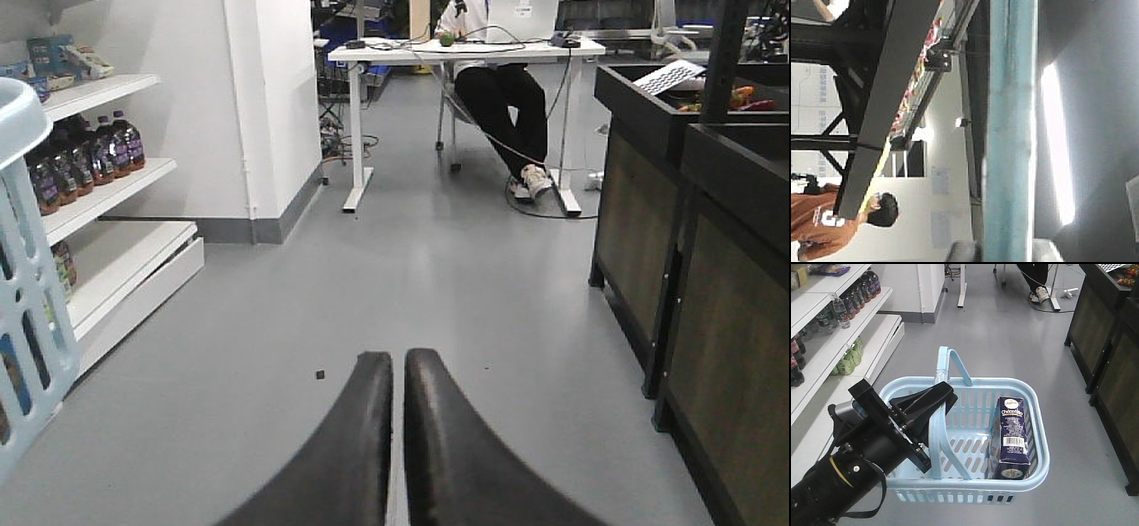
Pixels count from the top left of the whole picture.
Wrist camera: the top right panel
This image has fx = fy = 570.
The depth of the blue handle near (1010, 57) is 0.10 m.
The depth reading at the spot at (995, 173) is 0.10 m.
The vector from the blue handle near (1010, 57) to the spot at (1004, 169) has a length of 0.02 m.
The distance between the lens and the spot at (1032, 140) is 0.10 m.
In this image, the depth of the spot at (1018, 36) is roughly 0.10 m.
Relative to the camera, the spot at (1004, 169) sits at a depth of 0.10 m.
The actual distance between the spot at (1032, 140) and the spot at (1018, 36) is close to 0.02 m.
